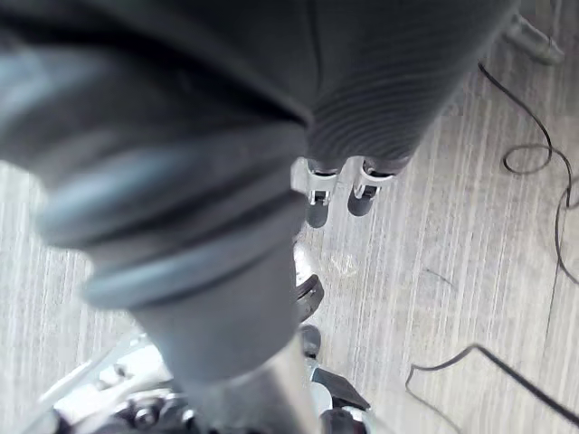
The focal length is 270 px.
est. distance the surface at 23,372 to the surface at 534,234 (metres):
1.094
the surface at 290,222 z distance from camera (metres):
0.066
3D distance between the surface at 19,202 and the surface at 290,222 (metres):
0.663
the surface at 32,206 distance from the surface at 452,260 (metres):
0.841
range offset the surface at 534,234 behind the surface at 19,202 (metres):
0.076
